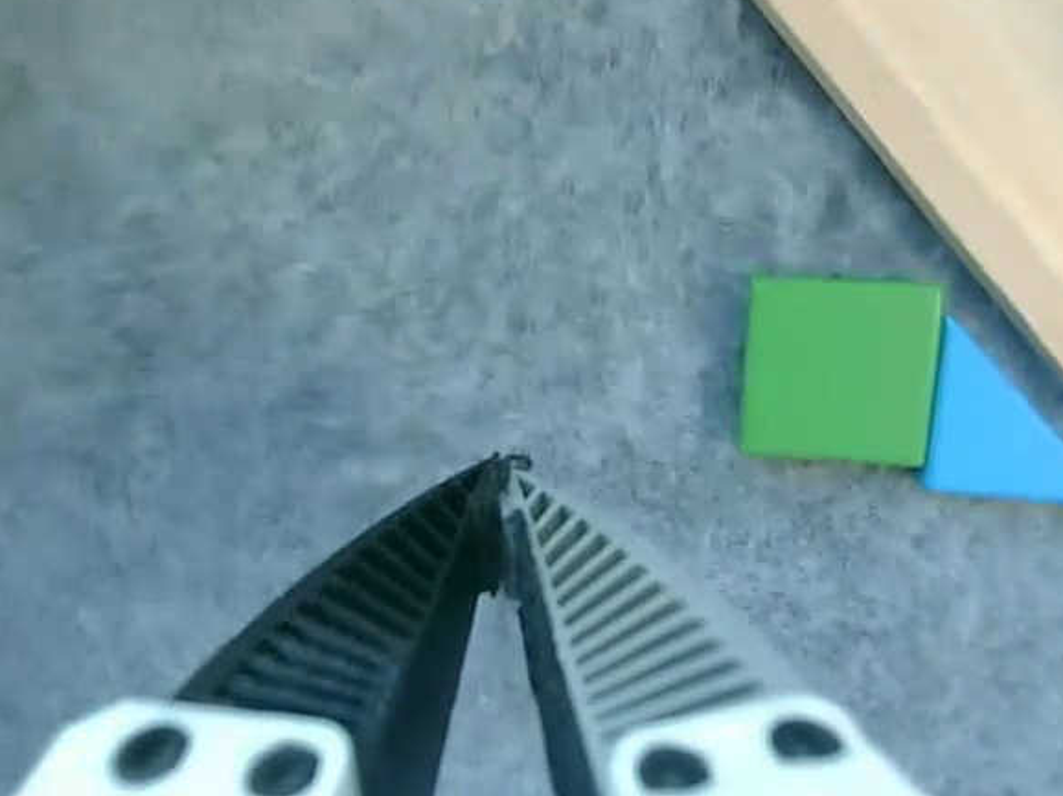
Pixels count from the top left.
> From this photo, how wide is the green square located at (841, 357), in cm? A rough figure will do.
approx. 3 cm
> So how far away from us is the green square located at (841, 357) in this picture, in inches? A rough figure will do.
approx. 6 in
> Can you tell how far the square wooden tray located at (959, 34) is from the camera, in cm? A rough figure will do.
approx. 16 cm
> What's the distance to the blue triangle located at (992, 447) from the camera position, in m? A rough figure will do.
approx. 0.16 m
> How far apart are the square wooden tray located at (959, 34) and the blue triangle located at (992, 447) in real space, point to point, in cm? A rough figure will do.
approx. 8 cm
